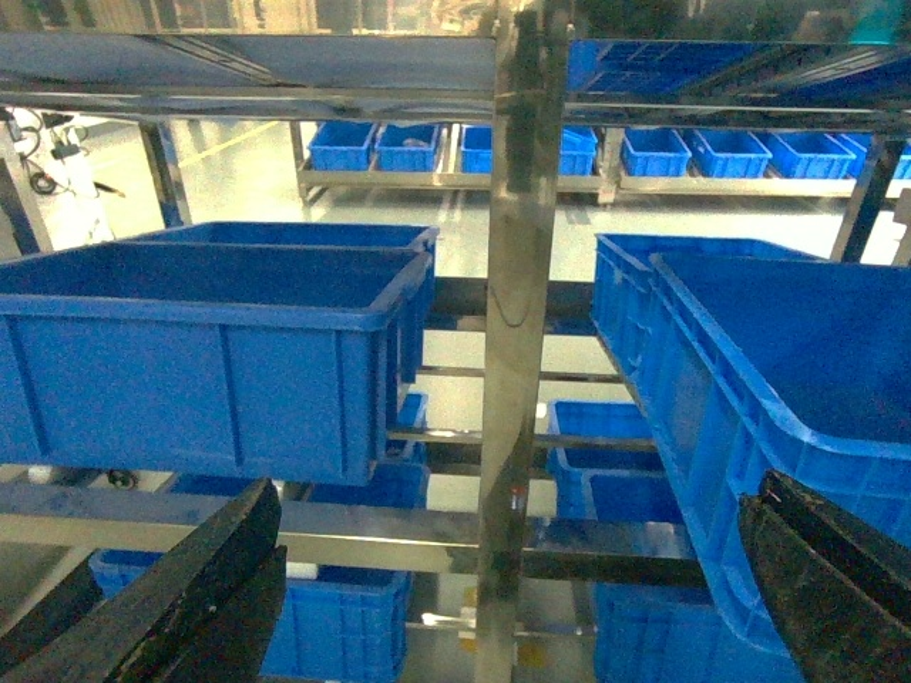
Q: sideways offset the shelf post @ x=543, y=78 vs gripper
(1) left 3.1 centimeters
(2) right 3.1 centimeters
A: (2)
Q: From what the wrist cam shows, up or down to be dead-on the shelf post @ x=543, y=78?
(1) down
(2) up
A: (2)
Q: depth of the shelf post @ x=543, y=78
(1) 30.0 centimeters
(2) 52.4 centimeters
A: (1)
